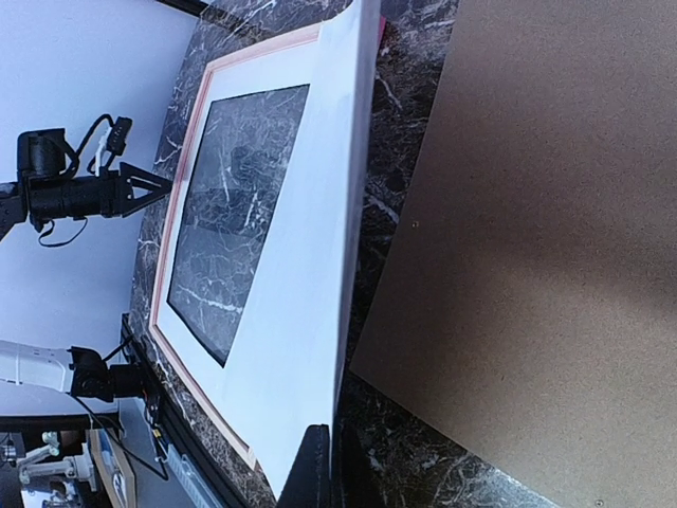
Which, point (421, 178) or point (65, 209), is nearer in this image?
point (421, 178)

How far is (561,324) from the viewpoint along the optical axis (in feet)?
0.52

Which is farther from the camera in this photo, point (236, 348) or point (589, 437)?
point (236, 348)

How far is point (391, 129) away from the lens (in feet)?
0.83

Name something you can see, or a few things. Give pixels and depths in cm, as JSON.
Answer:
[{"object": "board", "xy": [550, 212], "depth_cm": 16.9}]

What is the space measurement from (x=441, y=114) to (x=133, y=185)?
39.4cm

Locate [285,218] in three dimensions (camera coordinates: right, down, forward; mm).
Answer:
(-39, -33, 322)

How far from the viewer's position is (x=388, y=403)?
9.19 inches

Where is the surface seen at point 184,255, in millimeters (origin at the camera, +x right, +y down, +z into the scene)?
(-206, 1, 489)

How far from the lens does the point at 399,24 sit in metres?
0.25

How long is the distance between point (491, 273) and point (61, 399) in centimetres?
92.4

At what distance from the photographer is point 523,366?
17.2 centimetres

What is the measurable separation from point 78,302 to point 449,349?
0.77 meters

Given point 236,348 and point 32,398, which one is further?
point 32,398

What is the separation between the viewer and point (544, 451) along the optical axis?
15.4cm

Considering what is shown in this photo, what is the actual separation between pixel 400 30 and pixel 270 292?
255mm

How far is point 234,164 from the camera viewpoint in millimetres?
413

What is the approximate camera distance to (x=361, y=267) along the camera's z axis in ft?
0.87
